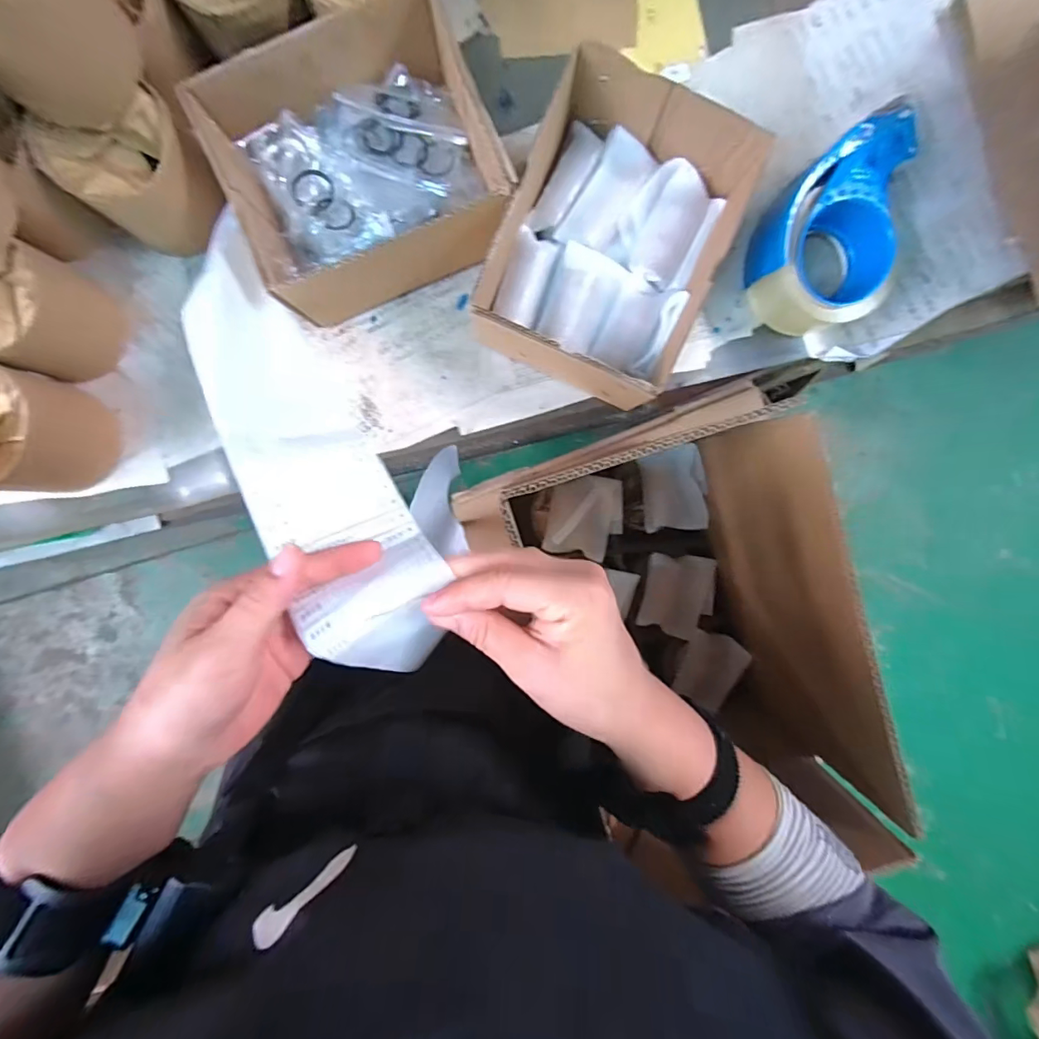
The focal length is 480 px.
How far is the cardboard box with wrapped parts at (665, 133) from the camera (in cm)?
38.5
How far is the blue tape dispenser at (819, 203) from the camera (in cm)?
40.1
